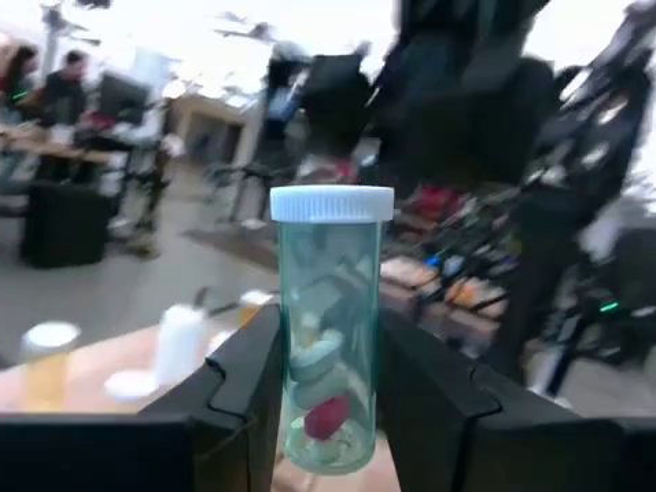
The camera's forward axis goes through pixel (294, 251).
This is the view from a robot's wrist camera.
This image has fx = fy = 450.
Question: What is the position of the bottle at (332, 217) expressed in the camera frame? Axes: x right, y down, z forward. Answer in centimeters.
Answer: (0.8, -0.7, 8.9)

